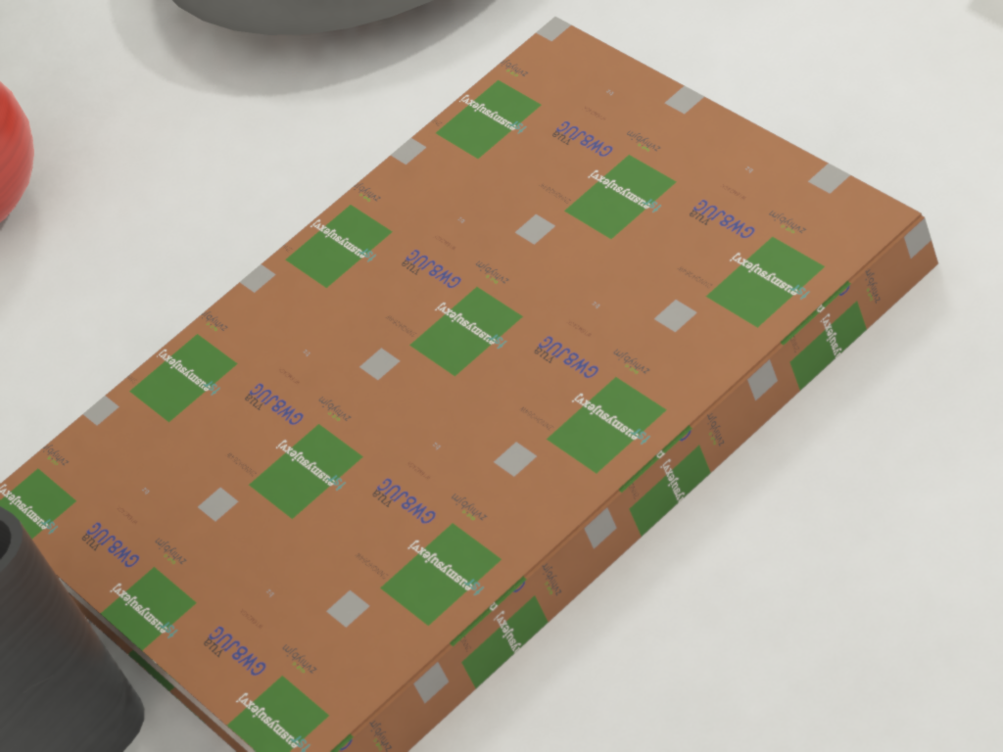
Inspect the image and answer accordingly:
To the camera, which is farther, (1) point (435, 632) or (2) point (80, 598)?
(2) point (80, 598)

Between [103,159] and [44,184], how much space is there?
21mm

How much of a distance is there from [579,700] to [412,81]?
0.868 feet

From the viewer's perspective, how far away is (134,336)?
3.035ft

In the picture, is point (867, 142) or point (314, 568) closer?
point (314, 568)

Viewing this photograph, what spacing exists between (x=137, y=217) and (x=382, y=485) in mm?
183

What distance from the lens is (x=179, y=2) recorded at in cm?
100.4

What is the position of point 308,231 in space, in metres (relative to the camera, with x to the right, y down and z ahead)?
(-0.058, -0.044, 0.901)

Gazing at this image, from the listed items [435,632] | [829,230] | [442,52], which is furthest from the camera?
[442,52]

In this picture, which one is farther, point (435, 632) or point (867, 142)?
point (867, 142)

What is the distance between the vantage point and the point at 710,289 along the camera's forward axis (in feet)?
2.730

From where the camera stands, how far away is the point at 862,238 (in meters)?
0.827

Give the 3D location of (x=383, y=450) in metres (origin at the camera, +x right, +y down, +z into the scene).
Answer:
(-0.033, 0.021, 0.830)

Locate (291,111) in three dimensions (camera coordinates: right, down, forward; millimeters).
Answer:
(-69, -87, 974)

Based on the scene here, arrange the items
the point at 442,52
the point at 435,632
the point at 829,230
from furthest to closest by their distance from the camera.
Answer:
the point at 442,52, the point at 829,230, the point at 435,632

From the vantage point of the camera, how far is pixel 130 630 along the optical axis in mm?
815

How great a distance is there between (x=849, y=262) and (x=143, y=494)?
21.0cm

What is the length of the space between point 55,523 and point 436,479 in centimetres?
11.6

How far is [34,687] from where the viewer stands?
781 millimetres

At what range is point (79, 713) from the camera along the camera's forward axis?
2.614 ft

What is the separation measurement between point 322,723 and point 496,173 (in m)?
0.197

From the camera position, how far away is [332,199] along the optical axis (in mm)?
939

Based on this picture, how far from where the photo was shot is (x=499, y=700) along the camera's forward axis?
78.5cm
